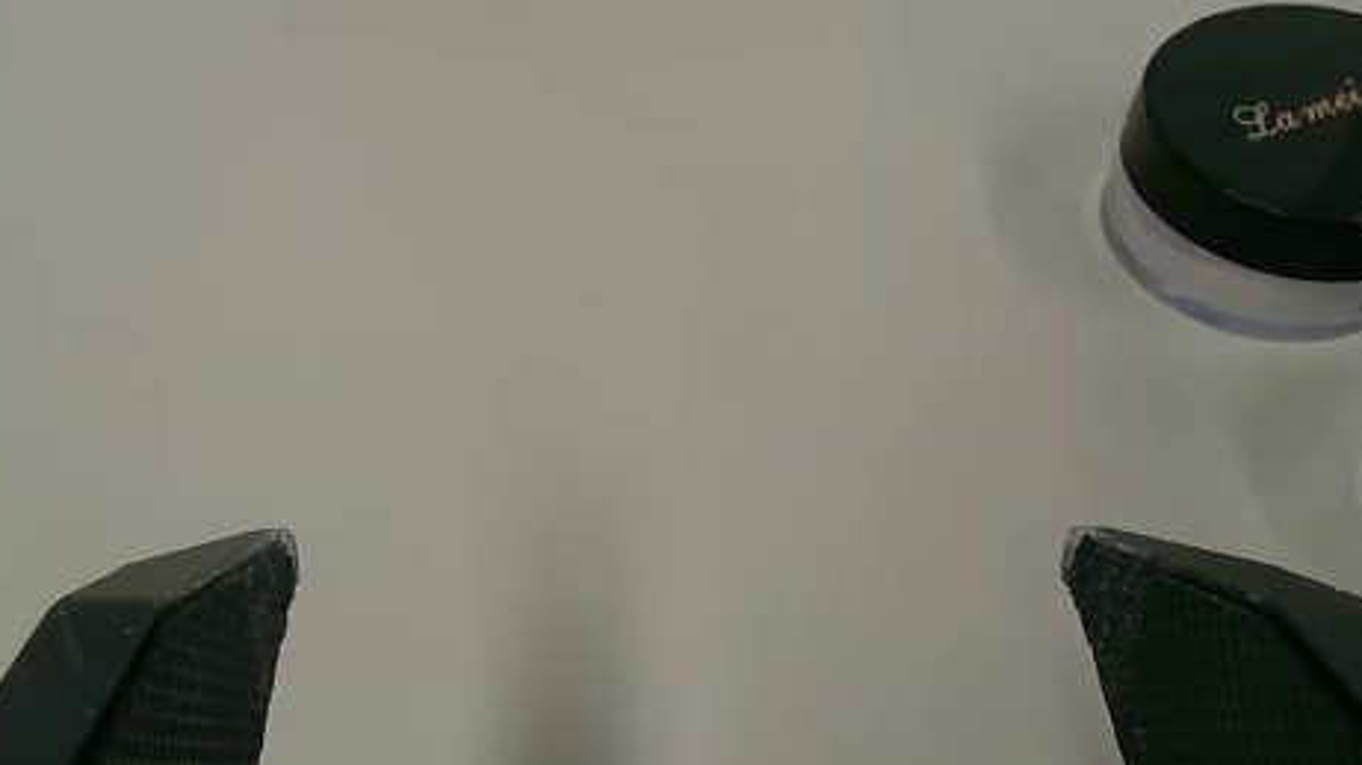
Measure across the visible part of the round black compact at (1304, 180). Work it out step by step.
True size ≈ 5.3 cm
Opposite edges: (1254, 331), (1359, 17)
Size in the image = sqrt((1359 - 1254)^2 + (331 - 17)^2) = 331 px
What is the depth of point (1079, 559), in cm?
9.8
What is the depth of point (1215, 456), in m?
0.171
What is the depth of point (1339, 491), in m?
0.165
